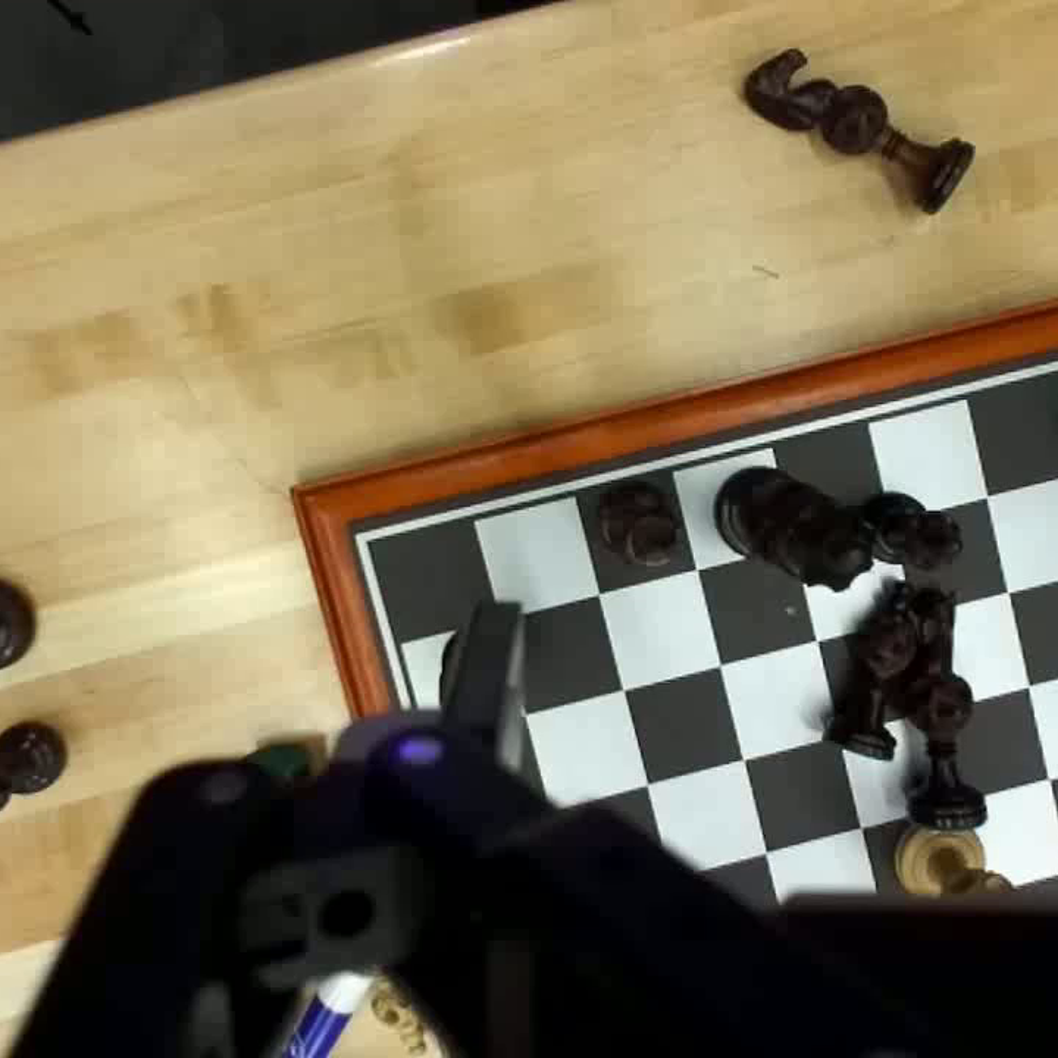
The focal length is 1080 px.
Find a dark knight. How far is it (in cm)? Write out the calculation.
Pixel: (855, 122)
Opposite edges: (755, 67), (958, 185)
Size in pixels = √((958 − 755)² + (185 − 67)²) = 235 px
Real size ≈ 9.0 cm
Distance = focal length × real size ÷ size in pixels = 1080 × 9.0 ÷ 235 = 41.4 cm
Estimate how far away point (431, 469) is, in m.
0.419
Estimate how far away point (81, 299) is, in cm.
41.9
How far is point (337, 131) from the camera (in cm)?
41.9
